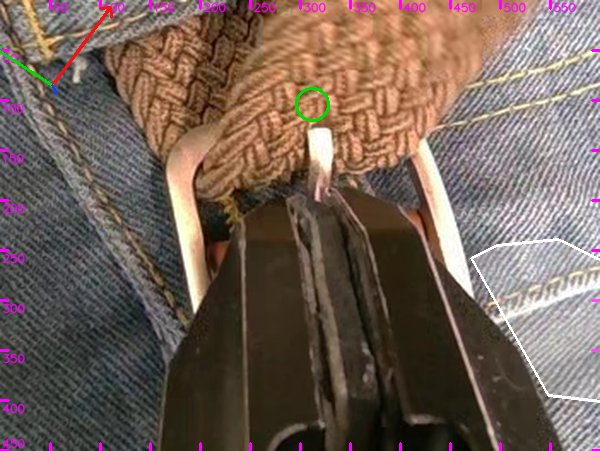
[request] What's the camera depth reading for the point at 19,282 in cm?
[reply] 10.4
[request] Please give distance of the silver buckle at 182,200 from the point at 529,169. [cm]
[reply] 6.5
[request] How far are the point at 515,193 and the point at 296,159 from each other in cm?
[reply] 4.9
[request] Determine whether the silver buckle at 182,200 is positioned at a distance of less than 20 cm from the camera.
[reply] yes
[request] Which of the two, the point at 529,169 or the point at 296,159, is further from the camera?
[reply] point at 529,169
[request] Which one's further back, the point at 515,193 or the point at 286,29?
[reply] point at 515,193
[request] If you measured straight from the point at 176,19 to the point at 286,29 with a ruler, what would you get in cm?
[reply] 2.3
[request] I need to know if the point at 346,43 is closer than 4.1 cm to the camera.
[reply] no
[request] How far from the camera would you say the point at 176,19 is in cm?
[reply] 10.5
